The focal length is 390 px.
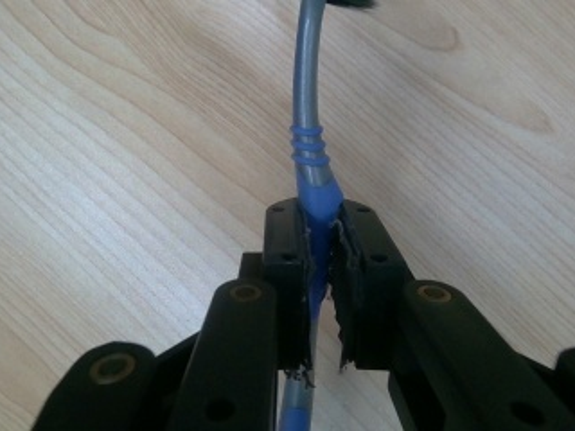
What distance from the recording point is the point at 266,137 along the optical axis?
15.9cm

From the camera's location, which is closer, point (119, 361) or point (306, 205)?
point (119, 361)

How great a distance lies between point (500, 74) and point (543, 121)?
26 mm

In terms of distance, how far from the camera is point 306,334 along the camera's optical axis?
0.268 feet

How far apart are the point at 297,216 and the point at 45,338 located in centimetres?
13.2

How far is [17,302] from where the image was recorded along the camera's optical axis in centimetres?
16.1

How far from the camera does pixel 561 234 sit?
0.160m

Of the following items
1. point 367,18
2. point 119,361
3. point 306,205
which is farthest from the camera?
point 367,18

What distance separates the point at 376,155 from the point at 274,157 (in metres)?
0.042

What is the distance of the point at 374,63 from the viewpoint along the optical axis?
15.8cm

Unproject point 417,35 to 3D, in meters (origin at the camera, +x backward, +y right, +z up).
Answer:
(-0.158, 0.053, 0.073)

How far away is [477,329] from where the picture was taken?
0.204 feet

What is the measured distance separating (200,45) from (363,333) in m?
0.132

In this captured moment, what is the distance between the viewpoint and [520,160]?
160 millimetres

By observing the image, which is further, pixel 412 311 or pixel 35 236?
pixel 35 236

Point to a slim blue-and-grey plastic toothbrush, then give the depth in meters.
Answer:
(309, 169), 0.096 meters

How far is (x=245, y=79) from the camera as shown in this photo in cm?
15.9

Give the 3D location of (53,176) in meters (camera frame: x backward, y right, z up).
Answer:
(-0.160, -0.098, 0.016)
